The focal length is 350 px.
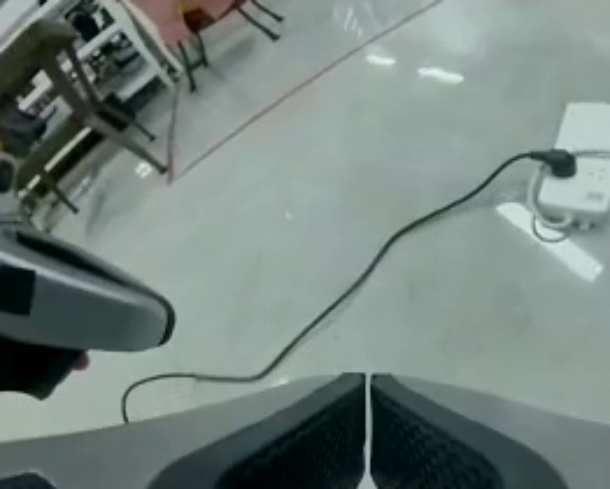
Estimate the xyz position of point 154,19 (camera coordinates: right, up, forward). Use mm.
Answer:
(-833, 1143, 1614)

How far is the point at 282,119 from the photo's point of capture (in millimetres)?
999

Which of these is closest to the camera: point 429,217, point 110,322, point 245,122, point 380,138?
point 110,322

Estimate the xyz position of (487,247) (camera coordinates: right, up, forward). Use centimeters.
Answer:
(23.7, -0.9, 42.0)

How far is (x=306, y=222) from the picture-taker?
2.149 ft

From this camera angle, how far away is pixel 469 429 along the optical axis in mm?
72

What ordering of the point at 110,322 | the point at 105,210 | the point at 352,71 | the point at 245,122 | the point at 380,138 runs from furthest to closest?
the point at 105,210 → the point at 245,122 → the point at 352,71 → the point at 380,138 → the point at 110,322

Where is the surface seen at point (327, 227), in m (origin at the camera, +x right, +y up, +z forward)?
(0.038, 0.030, 0.617)

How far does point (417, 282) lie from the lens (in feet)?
1.488

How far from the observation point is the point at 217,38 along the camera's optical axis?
2682 millimetres

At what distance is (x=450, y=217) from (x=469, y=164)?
0.114 metres

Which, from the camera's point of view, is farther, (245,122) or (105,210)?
(105,210)

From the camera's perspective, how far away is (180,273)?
2.581 feet

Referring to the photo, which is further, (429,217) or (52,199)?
(52,199)

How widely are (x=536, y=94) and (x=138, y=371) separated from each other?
91.8 cm

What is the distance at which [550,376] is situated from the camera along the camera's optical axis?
298mm

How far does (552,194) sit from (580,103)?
0.203 metres

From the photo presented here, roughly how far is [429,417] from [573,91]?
0.668m

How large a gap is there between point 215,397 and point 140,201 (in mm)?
898

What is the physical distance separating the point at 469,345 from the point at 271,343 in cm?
28.8

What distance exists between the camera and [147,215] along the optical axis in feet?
3.611

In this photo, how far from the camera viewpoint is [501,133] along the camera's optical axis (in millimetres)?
516

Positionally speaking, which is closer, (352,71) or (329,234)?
(329,234)
